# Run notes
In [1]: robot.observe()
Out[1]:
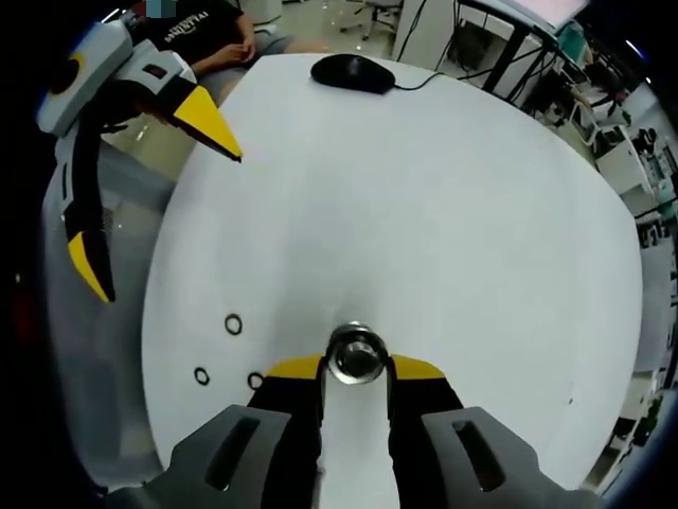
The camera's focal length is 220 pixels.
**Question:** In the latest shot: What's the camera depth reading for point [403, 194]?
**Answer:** About 196 mm.

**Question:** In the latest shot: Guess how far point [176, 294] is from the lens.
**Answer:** About 172 mm.

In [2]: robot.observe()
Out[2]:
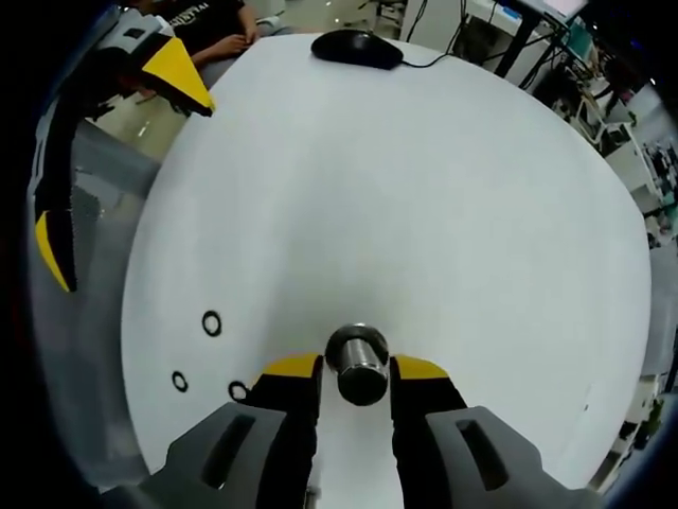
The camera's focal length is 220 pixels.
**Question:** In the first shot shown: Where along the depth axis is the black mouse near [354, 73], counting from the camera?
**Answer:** About 206 mm.

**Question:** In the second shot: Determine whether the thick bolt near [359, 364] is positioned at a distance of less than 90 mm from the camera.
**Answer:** Yes.

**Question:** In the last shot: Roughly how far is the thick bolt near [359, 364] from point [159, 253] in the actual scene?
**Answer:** About 185 mm.

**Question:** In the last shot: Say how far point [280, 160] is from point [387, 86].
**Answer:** About 138 mm.

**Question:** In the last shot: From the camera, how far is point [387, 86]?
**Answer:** About 178 mm.

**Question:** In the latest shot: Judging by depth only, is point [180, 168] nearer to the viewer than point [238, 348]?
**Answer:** No.

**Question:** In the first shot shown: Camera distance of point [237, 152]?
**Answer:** About 92 mm.

